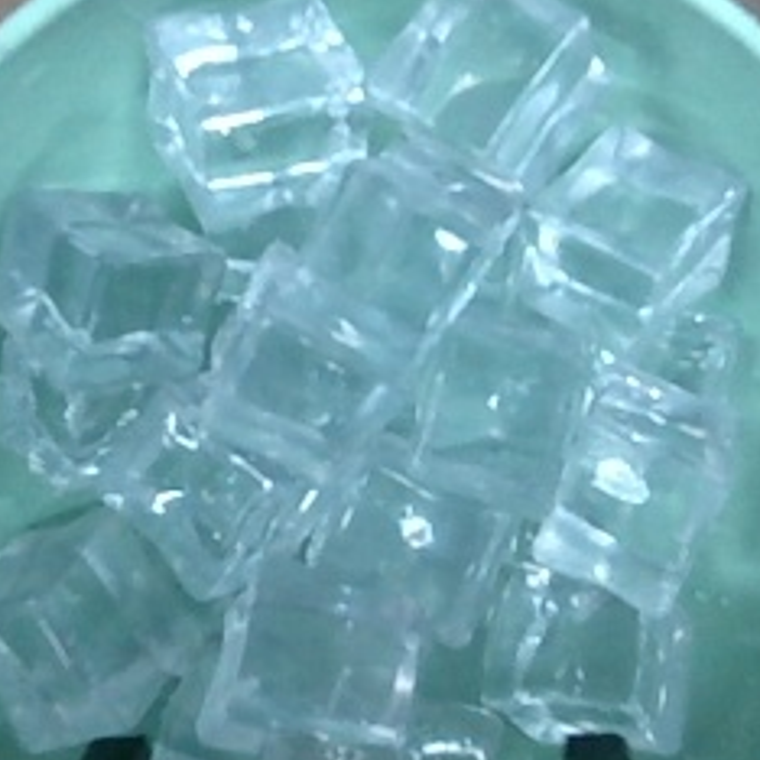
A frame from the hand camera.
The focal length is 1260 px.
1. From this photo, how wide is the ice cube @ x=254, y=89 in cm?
2.7
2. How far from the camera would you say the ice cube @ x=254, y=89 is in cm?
15.6
